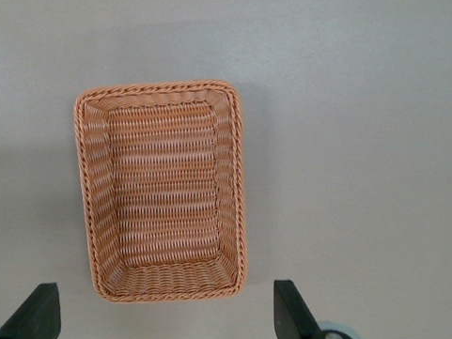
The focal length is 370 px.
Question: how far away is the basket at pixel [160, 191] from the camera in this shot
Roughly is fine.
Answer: ~60 centimetres

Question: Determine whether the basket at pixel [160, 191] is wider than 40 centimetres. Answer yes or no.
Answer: no

